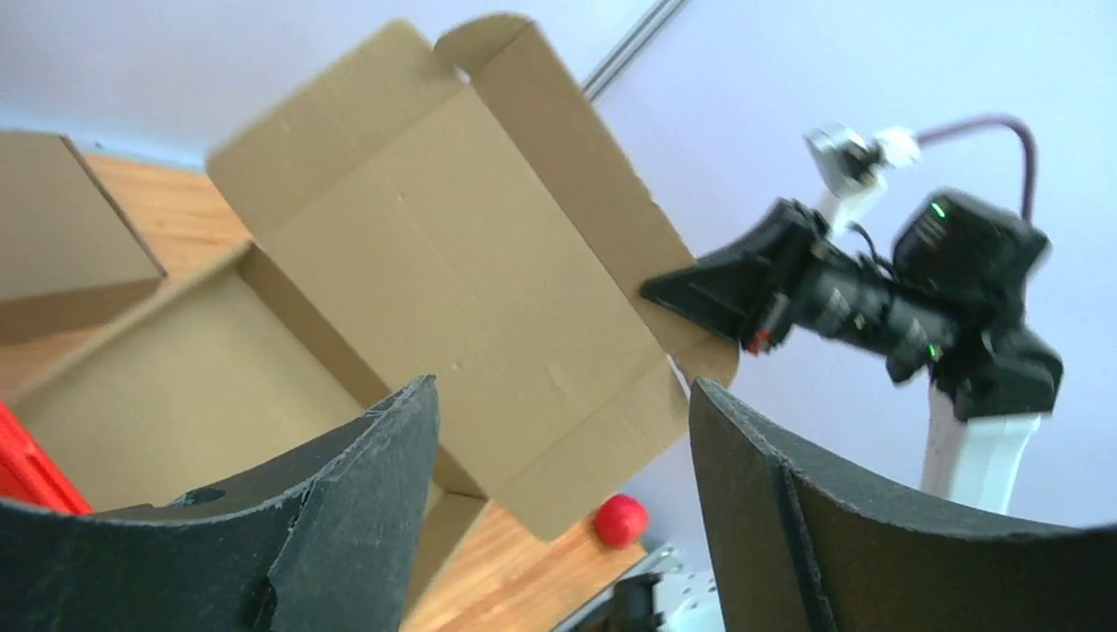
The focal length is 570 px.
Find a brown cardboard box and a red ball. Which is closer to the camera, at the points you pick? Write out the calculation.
Brown cardboard box: pixel (79, 266), depth ≈ 49.0 cm
Red ball: pixel (622, 519), depth ≈ 83.5 cm
Comparison: 49.0 < 83.5
Answer: brown cardboard box
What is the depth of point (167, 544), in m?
0.047
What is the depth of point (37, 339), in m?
0.492
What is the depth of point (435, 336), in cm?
39.3
